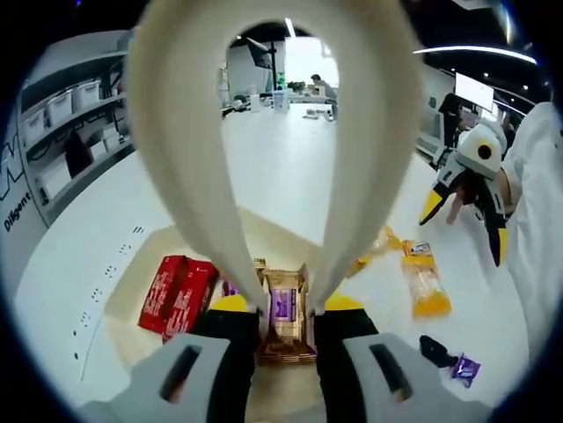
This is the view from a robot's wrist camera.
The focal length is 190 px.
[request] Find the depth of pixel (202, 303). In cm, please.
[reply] 12.7
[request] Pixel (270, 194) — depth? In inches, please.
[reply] 11.1
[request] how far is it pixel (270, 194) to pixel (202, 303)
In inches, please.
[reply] 7.5
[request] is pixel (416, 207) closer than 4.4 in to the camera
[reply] No
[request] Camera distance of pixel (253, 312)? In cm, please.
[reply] 8.3
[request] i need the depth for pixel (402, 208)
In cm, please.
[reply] 24.6
